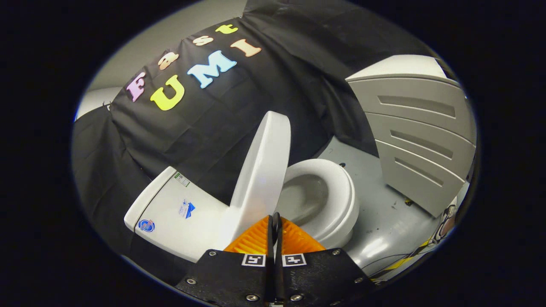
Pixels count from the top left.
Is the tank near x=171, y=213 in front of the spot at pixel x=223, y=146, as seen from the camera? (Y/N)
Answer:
Y
